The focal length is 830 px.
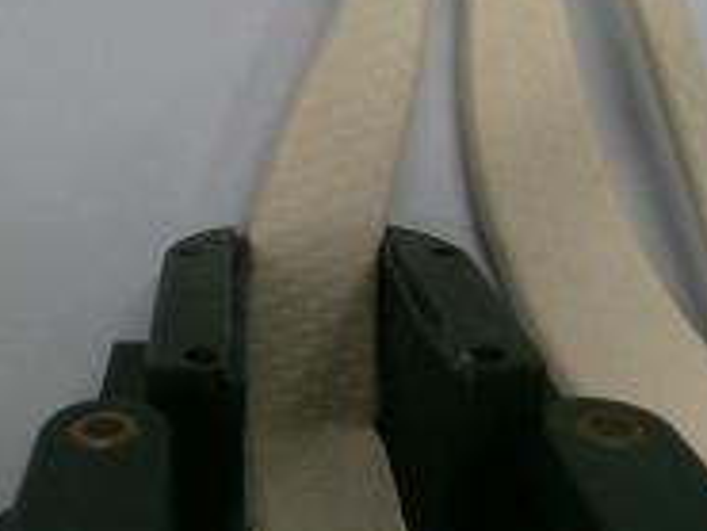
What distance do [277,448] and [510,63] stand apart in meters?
0.051

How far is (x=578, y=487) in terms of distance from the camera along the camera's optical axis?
0.067 meters

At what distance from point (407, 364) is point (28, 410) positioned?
0.171ft

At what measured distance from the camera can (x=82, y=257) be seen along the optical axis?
10.5 cm

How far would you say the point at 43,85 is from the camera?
103 mm

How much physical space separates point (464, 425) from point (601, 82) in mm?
46

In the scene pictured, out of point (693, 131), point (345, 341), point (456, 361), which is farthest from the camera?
point (693, 131)

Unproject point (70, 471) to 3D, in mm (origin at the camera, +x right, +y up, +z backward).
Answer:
(-22, -16, -62)

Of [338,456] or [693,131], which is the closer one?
[338,456]

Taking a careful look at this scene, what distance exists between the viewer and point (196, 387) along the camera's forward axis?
7.1cm

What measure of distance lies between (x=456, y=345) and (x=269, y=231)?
0.027 metres

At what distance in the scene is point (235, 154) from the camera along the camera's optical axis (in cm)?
10.7

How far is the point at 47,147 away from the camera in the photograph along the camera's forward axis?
0.340 ft

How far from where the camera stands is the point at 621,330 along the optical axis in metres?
0.101

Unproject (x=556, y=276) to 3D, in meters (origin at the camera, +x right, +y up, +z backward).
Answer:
(0.023, -0.001, -0.099)

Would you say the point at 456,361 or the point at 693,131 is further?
the point at 693,131

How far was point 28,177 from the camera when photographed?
10.4cm
